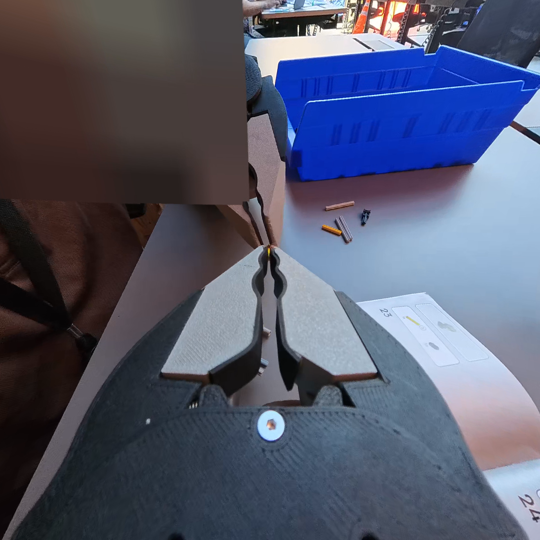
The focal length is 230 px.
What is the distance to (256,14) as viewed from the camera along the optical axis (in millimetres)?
2221

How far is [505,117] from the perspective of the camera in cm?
28.4

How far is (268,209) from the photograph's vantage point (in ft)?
0.513

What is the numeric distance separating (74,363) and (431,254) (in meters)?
0.377

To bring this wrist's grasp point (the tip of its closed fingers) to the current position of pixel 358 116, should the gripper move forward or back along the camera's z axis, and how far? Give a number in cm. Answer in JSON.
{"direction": "forward", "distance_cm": 11.1}

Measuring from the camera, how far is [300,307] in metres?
0.088

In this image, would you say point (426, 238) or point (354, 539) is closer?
point (354, 539)

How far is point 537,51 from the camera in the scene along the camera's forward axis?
0.855 metres

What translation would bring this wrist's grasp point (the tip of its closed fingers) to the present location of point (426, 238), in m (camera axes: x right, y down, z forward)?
(0.175, -0.021, 0.100)

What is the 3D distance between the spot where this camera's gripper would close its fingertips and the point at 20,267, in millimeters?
213

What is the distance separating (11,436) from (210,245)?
0.223m

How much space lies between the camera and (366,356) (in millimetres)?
70

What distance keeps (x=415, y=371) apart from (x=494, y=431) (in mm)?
127

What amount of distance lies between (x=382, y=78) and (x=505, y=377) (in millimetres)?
483

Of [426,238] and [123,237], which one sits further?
[123,237]

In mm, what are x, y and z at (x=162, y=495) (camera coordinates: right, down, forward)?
(-19, 40, 40)

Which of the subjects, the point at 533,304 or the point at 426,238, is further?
the point at 426,238

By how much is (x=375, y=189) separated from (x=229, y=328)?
315 millimetres

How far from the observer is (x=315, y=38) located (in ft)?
4.057

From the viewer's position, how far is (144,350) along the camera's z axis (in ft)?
0.232

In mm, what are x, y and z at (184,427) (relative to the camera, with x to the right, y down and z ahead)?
(-19, 34, 49)

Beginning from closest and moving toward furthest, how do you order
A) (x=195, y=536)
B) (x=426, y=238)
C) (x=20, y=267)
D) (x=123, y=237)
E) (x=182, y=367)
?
(x=195, y=536) < (x=182, y=367) < (x=20, y=267) < (x=426, y=238) < (x=123, y=237)

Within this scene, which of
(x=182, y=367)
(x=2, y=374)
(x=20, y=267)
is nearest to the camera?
(x=182, y=367)

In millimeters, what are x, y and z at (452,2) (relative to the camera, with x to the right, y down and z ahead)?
(1901, -2783, 2354)

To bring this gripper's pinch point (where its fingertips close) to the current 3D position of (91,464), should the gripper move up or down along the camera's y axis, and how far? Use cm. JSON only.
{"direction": "down", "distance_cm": 5.4}

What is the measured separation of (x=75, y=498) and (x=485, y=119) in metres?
0.452

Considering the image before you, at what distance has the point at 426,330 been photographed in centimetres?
17.3
